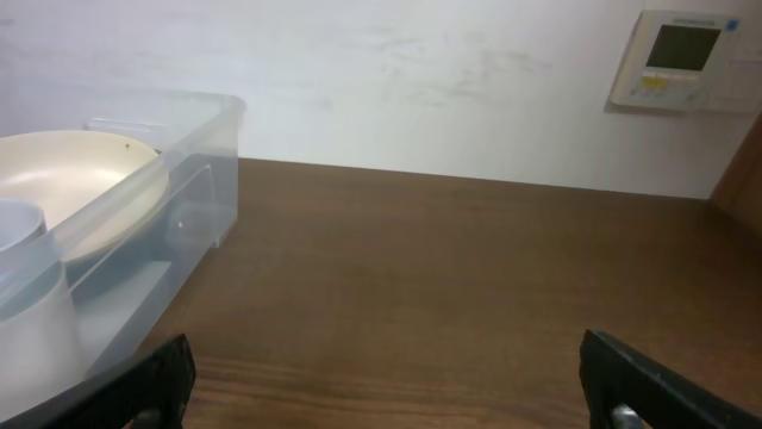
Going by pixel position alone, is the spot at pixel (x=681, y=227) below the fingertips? No.
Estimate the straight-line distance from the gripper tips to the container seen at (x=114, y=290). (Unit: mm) That's about 222 mm.
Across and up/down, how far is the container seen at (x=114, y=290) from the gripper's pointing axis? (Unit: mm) Move the gripper 167 mm to the left and 74 mm down.
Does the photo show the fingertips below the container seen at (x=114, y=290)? Yes.
